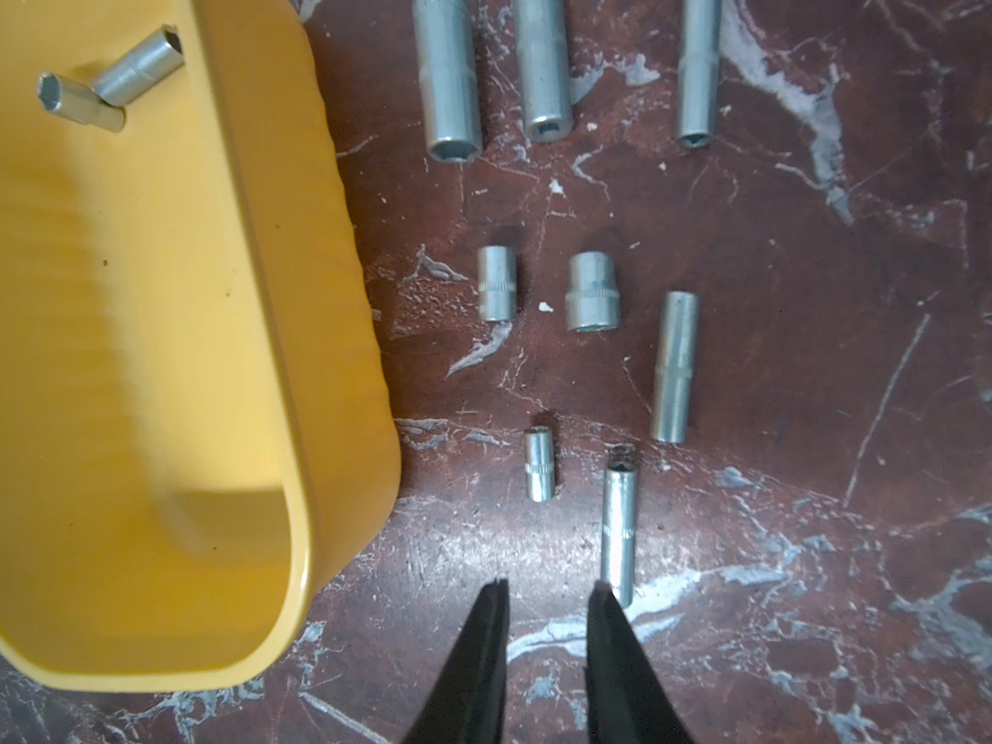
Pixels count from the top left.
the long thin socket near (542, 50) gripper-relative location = 2mm left; 113mm up; 100mm forward.
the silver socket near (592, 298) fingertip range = 84mm.
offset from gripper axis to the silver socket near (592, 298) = 15mm right; 45mm up.
